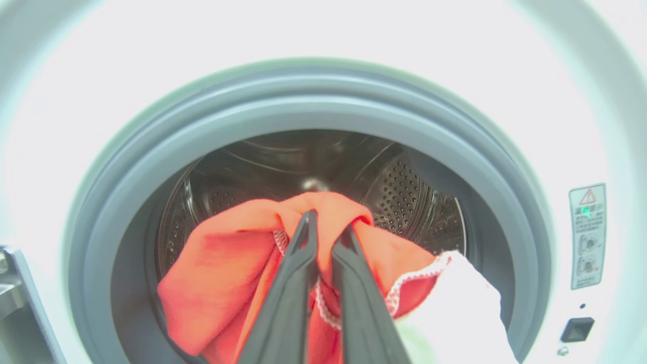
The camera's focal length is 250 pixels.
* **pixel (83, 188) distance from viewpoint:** 135 mm
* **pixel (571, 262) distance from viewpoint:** 165 mm
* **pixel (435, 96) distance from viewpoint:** 129 mm
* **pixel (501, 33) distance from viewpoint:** 117 mm
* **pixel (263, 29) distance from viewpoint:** 115 mm
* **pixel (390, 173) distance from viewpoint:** 485 mm
